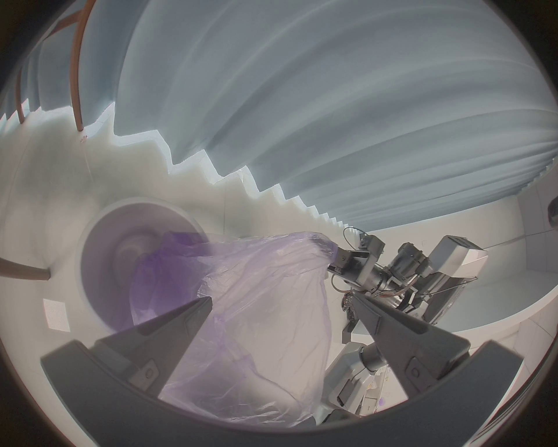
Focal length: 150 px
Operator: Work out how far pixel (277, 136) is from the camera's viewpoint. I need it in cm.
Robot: 37 cm
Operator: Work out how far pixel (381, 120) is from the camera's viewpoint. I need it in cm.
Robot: 34 cm
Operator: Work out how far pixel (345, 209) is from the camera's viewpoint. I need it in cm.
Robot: 115 cm
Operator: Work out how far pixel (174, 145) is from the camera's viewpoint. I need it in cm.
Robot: 37 cm
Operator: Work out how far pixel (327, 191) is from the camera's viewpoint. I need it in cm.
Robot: 86 cm
